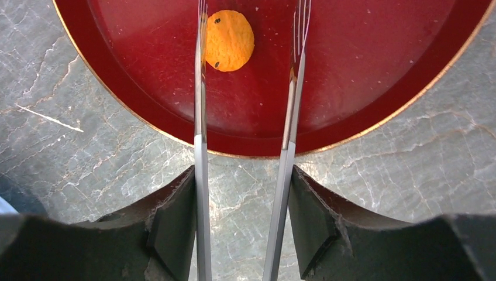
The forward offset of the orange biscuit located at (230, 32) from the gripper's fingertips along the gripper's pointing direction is 10 centimeters.
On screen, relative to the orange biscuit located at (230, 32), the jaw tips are lower.
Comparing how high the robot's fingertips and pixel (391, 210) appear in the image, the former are higher.
